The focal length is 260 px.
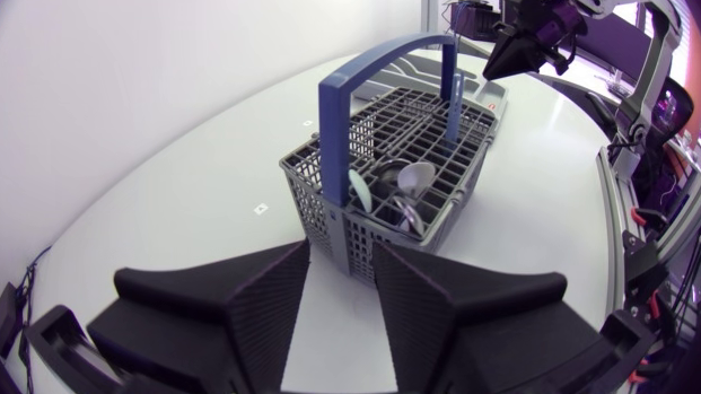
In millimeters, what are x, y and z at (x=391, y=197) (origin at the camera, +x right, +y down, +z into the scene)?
(30, 0, 190)

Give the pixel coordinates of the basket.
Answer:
(397, 164)

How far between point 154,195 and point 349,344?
424mm

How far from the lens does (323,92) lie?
0.457 feet

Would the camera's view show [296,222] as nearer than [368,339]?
No

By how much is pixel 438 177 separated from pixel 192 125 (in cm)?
61.4

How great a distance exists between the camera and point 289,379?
19.4cm

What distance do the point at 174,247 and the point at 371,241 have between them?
11.51 inches

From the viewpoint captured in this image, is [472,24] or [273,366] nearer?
[273,366]

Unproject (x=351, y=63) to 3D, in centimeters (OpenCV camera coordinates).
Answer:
(0.1, -8.3, 14.5)

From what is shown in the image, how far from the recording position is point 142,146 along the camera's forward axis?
1.488 ft

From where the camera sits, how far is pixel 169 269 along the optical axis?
277mm

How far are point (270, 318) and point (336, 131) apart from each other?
0.112 m

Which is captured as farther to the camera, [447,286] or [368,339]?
[368,339]

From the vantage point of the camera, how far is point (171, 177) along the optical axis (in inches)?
16.19

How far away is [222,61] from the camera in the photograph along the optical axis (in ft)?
1.755

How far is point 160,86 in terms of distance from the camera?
0.430 meters

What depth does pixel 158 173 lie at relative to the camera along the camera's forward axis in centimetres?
42.4
